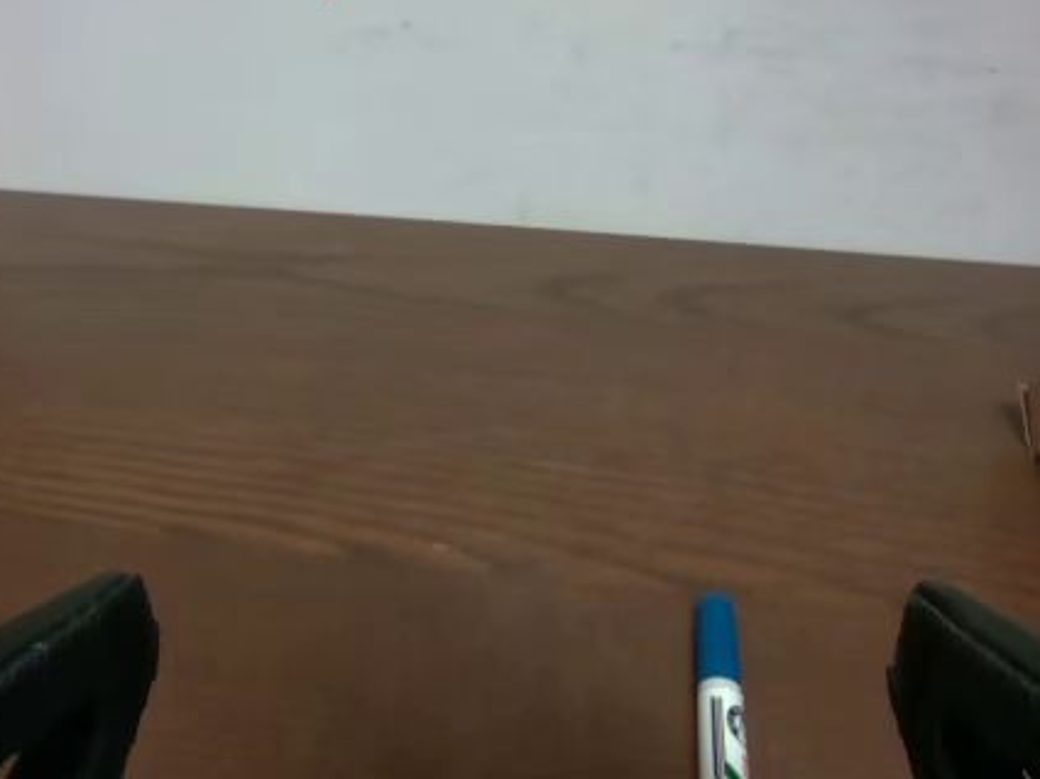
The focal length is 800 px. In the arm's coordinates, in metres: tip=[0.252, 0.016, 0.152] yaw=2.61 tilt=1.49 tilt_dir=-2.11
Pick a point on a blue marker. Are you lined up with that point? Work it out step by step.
Blue marker: at (720, 701)
Spot straight below the gripper: below the image
Error right in the image ≈ 0.073 m
Error up in the image ≈ 0.096 m
Image right, in the arm's axes = (cos(yaw), sin(yaw)) = (cos(2.61), sin(2.61)) = (-0.862, 0.507)
Image up, in the arm's axes = (-sin(yaw), cos(yaw)) = (-0.507, -0.862)
Move = error right × image right + error up × image up = 0.073 × (-0.862, 0.507) + 0.096 × (-0.507, -0.862) = (-0.112, -0.046) m
Goal = tip + move = (0.252, 0.016) + (-0.112, -0.046) = (0.140, -0.030) m
Distance to move = √((-0.112)² + (-0.046)²) = 0.121 m
Lined up (within 0.02 m)? 0.121 ≥ 0.02, so no
